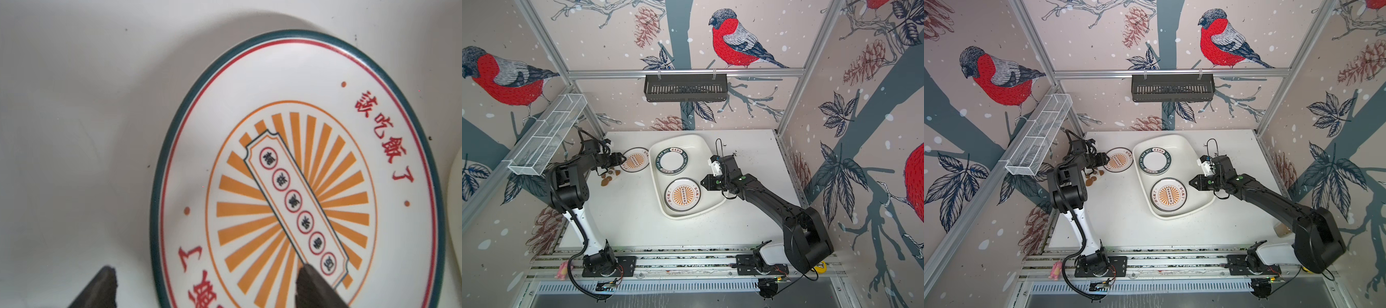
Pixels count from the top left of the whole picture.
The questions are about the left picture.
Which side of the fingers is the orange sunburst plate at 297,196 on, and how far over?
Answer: 0.051 metres right
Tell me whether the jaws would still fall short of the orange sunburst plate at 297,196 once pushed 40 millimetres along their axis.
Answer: Yes
